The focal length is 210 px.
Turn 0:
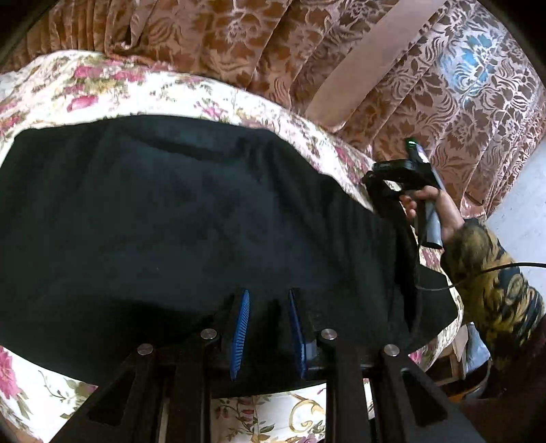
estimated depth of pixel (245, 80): 0.402 m
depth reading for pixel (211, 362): 0.064 m
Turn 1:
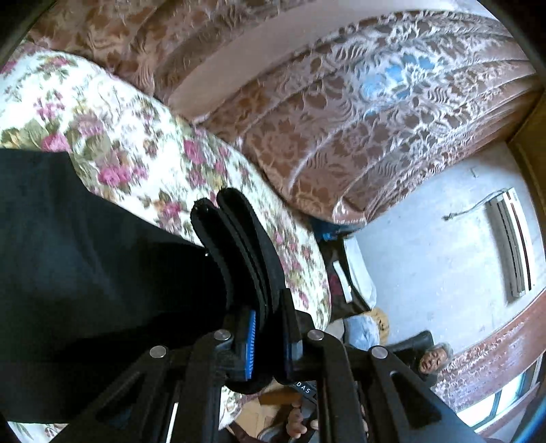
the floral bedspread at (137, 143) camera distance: 0.270 m
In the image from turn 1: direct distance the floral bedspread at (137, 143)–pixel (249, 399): 0.468 m
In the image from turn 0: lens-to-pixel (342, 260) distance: 0.205 m
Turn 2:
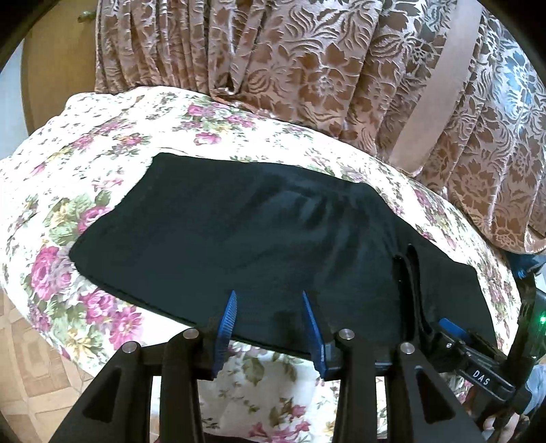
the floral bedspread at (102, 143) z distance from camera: 0.279 m
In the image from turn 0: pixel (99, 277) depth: 0.099 m
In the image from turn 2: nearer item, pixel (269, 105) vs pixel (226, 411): pixel (226, 411)
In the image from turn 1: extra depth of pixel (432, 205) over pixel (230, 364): 1.128 m
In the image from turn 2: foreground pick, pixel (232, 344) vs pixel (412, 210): pixel (232, 344)
